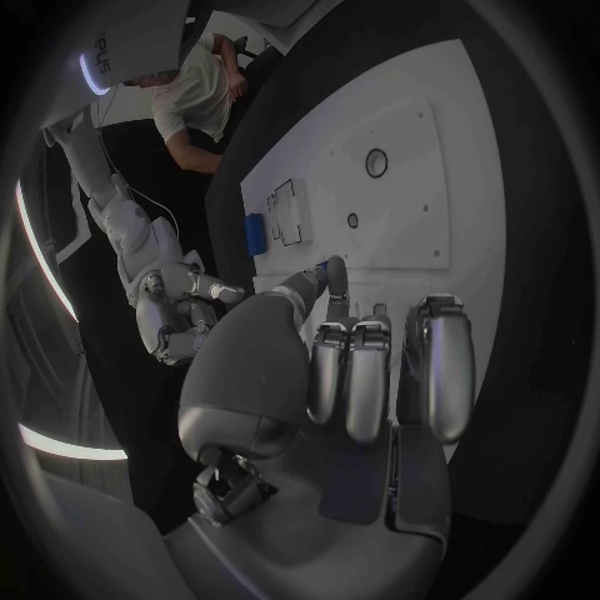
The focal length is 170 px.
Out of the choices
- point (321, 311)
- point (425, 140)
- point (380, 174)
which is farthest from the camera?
point (321, 311)

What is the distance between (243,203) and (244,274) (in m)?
0.139

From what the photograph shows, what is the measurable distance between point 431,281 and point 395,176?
7.9cm

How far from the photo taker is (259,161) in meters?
0.249

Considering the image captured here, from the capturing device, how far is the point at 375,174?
128 millimetres

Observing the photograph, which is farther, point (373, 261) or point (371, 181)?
point (373, 261)

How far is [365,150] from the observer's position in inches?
4.98

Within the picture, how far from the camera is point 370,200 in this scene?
0.459ft

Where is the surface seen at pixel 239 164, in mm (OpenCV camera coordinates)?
(-134, -233, 305)

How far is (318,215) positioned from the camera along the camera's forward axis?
197 millimetres

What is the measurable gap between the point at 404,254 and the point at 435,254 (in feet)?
0.091

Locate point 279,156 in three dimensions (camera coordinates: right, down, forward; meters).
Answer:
(-0.033, -0.169, 0.214)

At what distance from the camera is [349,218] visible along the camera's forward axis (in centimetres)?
16.2

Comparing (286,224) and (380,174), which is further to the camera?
(286,224)

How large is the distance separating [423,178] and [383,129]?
0.161ft

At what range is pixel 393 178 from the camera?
118 mm

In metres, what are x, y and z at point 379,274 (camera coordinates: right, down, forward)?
(0.078, -0.022, 0.162)

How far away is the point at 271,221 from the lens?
24.6cm

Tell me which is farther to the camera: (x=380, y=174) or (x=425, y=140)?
(x=380, y=174)

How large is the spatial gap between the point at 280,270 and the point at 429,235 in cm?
22.2

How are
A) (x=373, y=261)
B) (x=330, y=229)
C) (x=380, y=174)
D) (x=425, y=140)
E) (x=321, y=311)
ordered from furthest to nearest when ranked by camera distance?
1. (x=321, y=311)
2. (x=330, y=229)
3. (x=373, y=261)
4. (x=380, y=174)
5. (x=425, y=140)

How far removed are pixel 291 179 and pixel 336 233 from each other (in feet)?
0.250

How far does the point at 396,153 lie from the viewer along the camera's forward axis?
10.9 centimetres
